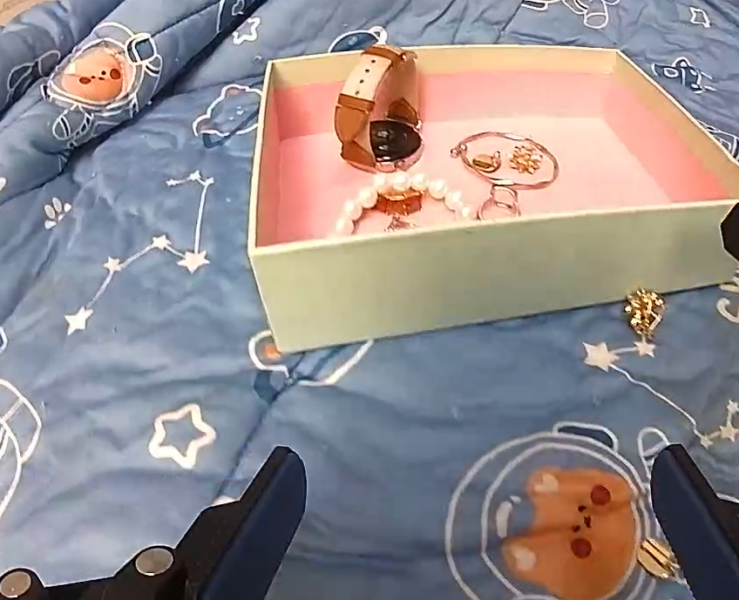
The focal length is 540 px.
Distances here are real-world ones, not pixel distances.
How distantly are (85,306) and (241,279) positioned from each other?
6.8cm

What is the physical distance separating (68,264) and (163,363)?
0.259ft

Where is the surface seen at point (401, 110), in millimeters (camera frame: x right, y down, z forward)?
(14, -102, 276)

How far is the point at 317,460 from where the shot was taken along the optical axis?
0.523ft

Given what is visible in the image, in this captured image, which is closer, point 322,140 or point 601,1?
point 322,140

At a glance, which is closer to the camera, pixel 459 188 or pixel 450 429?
pixel 450 429

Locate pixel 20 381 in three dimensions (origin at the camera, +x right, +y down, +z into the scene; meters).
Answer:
(-0.134, 0.029, 0.170)

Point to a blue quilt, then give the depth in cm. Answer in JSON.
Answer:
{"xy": [146, 268], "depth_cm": 21.3}

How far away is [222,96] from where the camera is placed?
309mm

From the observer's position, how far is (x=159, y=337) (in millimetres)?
190

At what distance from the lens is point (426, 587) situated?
5.17 inches

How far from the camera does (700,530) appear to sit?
0.07m

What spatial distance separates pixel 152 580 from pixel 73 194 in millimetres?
237

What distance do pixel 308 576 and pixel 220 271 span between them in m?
0.12

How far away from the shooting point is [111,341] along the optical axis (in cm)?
18.7

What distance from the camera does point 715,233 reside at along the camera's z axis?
0.18m

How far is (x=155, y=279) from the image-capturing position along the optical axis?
20.9cm

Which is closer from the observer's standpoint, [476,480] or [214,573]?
[214,573]
